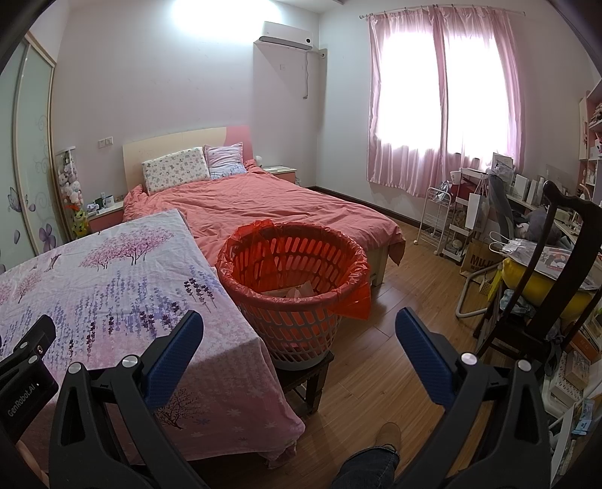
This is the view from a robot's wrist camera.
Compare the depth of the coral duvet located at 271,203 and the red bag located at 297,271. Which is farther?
The coral duvet
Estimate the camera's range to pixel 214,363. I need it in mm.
About 217 millimeters
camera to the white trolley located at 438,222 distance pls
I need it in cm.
About 207.0 centimeters
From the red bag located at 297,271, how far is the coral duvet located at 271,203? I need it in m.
About 0.986 meters
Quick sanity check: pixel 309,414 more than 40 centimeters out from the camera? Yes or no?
Yes
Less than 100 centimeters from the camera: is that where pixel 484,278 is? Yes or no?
No
